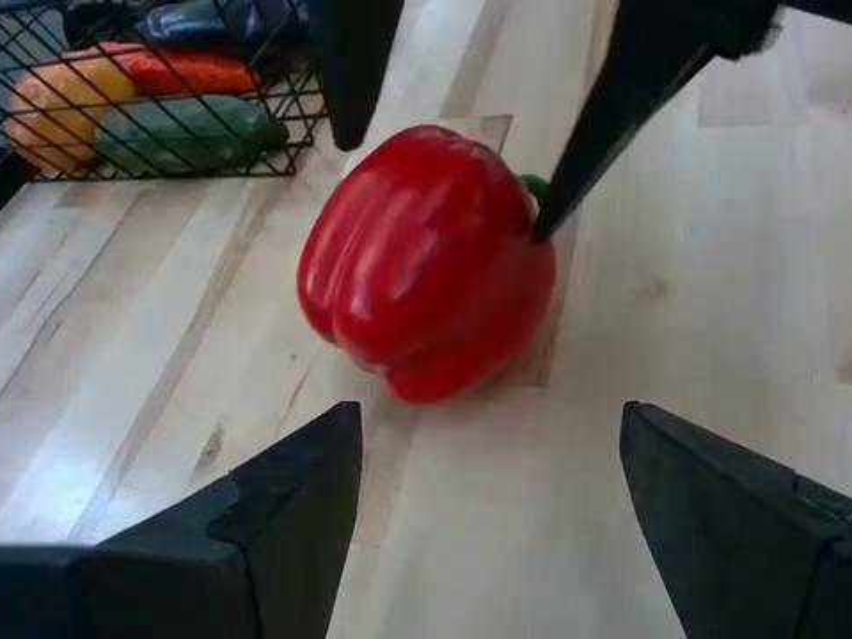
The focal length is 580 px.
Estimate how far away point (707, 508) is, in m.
0.08
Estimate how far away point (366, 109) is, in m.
0.20
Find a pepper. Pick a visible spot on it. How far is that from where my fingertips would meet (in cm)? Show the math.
Where the fingertips would meet: at (495, 425), depth ≈ 11.0 cm
Pepper: at (426, 272), depth ≈ 15.8 cm
Forward = object depth - fingertip depth = 15.8 - 11.0 = 4.8 cm
Right of the fingertips ≈ -1.4 cm
Down from the fingertips ≈ -3.3 cm
Straight-line distance = √(forward² + right² + down²) = √(4.8² + (-1.4)² + (-3.3)²) = 6.0 cm
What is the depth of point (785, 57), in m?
0.26
